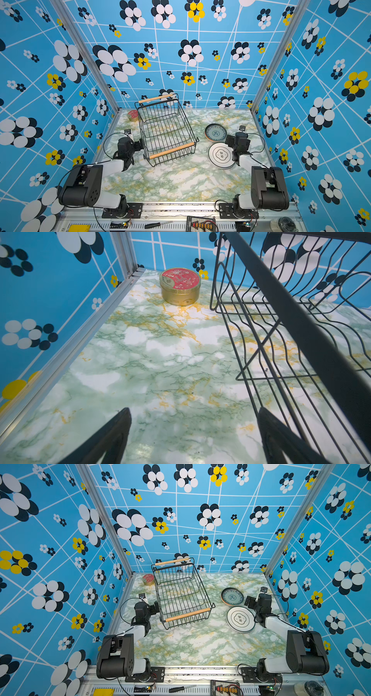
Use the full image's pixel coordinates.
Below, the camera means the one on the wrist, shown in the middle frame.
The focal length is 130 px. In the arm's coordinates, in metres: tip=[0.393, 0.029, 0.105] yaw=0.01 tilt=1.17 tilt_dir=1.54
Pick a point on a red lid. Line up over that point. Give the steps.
Red lid: pixel (180, 285)
Going straight down, the gripper lands at: (186, 433)
Gap right in the image ≈ -0.022 m
Gap up in the image ≈ 0.252 m
Image right, in the arm's axes = (cos(yaw), sin(yaw)) = (cos(0.01), sin(0.01)) = (1.000, 0.010)
Image up, in the arm's axes = (-sin(yaw), cos(yaw)) = (-0.010, 1.000)
Move = gap right × image right + gap up × image up = -0.022 × (1.000, 0.010) + 0.252 × (-0.010, 1.000) = (-0.025, 0.252) m
New position = tip + move = (0.393, 0.029) + (-0.025, 0.252) = (0.368, 0.281) m
Length of the move = √((-0.025)² + 0.252²) = 0.253 m
Lined up before moving (within 0.02 m)? 0.253 ≥ 0.02, so no
